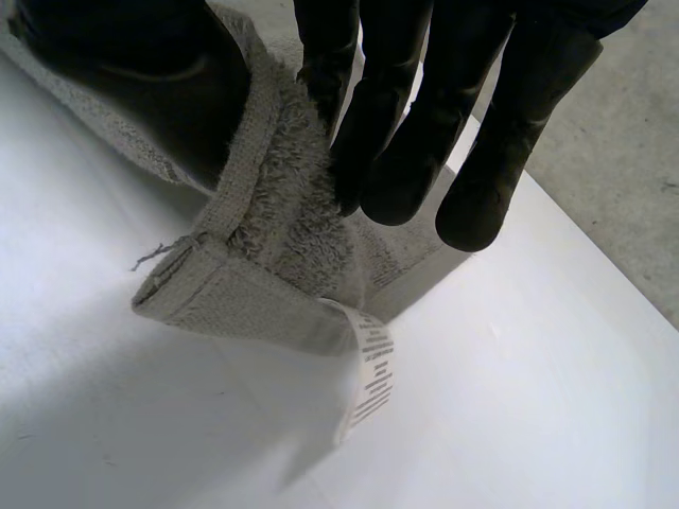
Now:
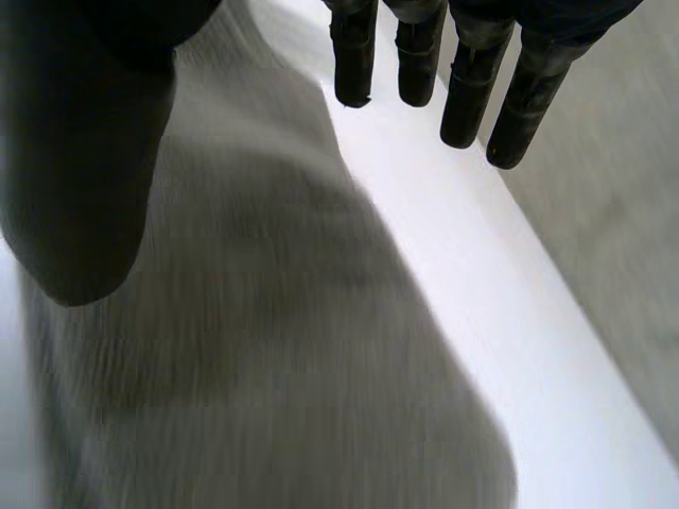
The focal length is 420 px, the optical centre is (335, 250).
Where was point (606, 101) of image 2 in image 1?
out of view
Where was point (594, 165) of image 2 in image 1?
out of view
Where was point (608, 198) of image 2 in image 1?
out of view
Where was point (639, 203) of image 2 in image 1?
out of view
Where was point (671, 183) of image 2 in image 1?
out of view
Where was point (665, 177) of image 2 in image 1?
out of view
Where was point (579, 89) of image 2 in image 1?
out of view
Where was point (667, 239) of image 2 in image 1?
out of view
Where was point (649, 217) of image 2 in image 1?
out of view
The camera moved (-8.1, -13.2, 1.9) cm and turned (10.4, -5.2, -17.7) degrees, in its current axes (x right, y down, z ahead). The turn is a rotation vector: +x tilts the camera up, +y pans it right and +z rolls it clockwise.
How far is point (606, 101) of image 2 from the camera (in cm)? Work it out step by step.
Same point in image 1: out of view, so can't triangulate
Estimated depth ≈ 59.5 cm
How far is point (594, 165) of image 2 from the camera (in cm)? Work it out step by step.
Same point in image 1: out of view, so can't triangulate
Estimated depth ≈ 60.2 cm
